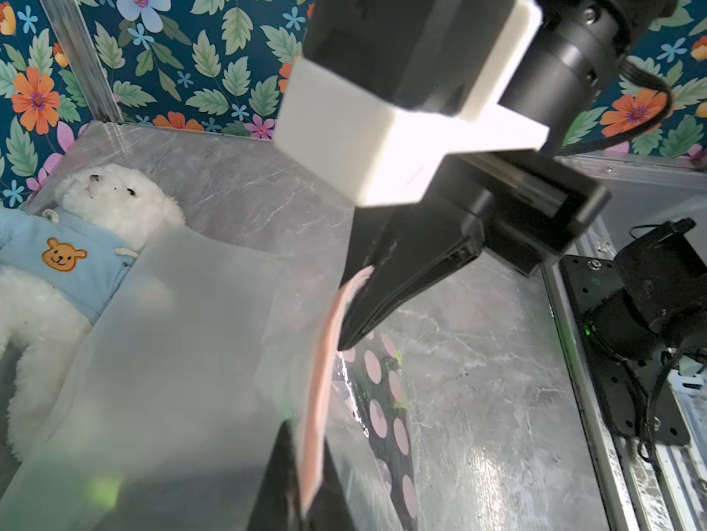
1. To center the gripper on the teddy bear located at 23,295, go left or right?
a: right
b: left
b
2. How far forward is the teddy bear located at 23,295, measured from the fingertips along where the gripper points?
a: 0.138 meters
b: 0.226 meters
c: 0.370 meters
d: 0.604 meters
b
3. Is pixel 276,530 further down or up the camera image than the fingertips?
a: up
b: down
b
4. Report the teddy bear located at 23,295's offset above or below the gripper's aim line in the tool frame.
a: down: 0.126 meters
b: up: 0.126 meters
a
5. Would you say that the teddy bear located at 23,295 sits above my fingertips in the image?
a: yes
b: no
a
